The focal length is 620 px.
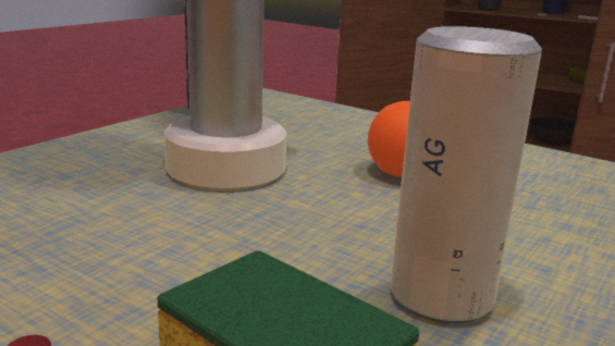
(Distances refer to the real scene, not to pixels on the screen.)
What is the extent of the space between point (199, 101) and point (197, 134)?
2.4cm

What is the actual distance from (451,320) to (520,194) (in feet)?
0.646

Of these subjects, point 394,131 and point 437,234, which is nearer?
point 437,234

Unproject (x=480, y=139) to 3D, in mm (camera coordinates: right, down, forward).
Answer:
(73, -14, 261)

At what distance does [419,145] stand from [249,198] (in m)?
0.181

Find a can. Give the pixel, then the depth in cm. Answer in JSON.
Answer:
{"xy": [460, 169], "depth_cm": 26.7}

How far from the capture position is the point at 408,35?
182.6 cm

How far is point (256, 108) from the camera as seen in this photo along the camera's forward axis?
1.472 feet

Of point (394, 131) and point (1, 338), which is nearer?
point (1, 338)

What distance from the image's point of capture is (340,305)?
253 millimetres

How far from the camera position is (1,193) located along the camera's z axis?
1.378 ft

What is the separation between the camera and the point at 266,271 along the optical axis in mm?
276

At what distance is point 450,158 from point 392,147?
0.185m

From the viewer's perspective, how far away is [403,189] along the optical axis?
0.964 feet

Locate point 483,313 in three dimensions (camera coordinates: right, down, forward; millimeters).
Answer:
(85, 68, 298)

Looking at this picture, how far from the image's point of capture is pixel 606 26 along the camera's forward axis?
1549mm

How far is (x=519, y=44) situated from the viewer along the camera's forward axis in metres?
0.253
